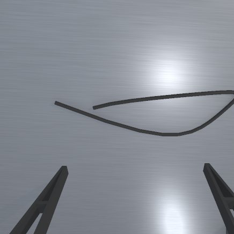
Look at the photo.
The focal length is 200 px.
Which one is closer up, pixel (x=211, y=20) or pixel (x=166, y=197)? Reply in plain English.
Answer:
Pretty sure it's pixel (x=211, y=20).
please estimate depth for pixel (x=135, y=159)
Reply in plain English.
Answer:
Depth: 9.9 in.
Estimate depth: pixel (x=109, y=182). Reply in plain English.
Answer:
Estimated at 10.8 in.
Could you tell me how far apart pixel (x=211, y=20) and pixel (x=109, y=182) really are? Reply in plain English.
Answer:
Approximately 9.0 in.
